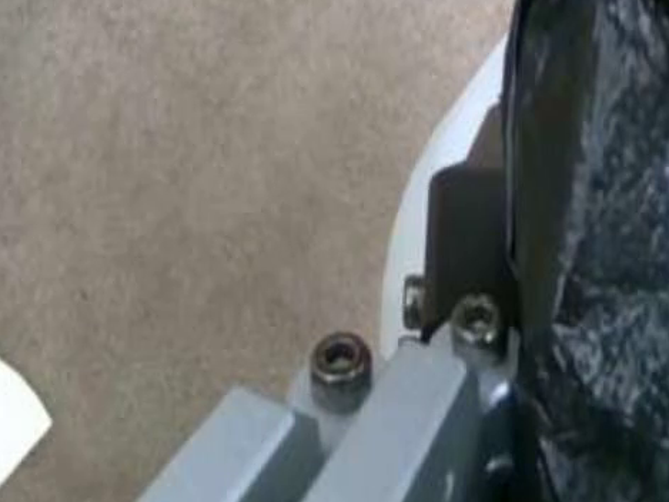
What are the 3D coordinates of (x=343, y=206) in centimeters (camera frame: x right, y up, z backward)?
(0.9, 2.7, -54.3)

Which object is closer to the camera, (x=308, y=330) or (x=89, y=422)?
(x=89, y=422)

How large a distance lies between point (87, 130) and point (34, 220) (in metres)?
0.056

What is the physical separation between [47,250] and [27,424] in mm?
80

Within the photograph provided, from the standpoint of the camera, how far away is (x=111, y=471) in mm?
454

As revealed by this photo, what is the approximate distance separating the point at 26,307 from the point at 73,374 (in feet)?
0.135

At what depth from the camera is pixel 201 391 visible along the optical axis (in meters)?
0.480

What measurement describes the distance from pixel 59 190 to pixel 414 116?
267 millimetres

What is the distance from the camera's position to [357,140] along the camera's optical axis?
22.13 inches

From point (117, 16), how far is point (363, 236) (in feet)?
0.698

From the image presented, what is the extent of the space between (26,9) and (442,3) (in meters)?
0.332

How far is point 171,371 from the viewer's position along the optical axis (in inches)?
18.78

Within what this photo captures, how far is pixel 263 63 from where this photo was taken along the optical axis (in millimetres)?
554

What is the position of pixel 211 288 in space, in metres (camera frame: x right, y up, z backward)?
(-0.079, -0.018, -0.498)

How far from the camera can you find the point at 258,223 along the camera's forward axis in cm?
51.9

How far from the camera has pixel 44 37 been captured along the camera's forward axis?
1.664 feet

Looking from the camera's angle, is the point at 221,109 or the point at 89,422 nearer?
the point at 89,422

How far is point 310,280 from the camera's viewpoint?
521 millimetres

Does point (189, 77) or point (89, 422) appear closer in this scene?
point (89, 422)

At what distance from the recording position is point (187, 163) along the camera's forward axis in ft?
1.687

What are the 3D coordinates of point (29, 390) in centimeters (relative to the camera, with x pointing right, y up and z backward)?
(-17.2, -5.8, -44.9)
